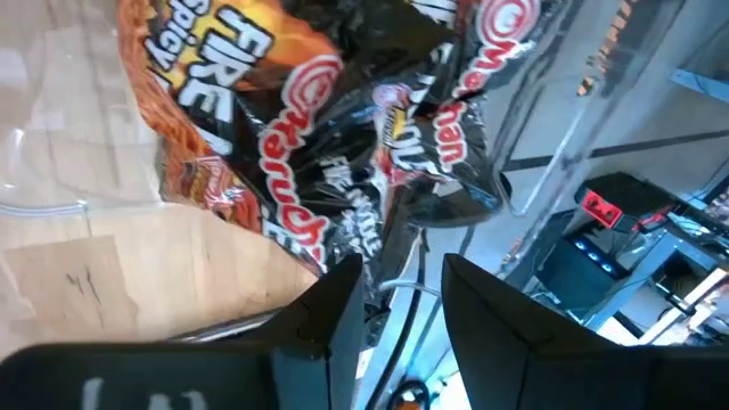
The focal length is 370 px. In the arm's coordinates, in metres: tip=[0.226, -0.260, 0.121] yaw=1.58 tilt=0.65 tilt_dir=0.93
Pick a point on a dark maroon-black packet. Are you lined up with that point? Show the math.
Dark maroon-black packet: pixel (330, 136)
Where the gripper would land, going straight down: (354, 209)
Offset right in the image ≈ -0.003 m
Offset up in the image ≈ 0.025 m
Image right, in the arm's axes = (cos(yaw), sin(yaw)) = (cos(1.58), sin(1.58)) = (-0.009, 1.000)
Image up, in the arm's axes = (-sin(yaw), cos(yaw)) = (-1.000, -0.009)
Move = offset right × image right + offset up × image up = -0.003 × (-0.009, 1.000) + 0.025 × (-1.000, -0.009) = (-0.025, -0.003) m
Target = tip + move = (0.226, -0.260) + (-0.025, -0.003) = (0.201, -0.263) m
Distance to move = √((-0.025)² + (-0.003)²) = 0.025 m
Lined up (within 0.02 m)? 0.025 ≥ 0.02, so no
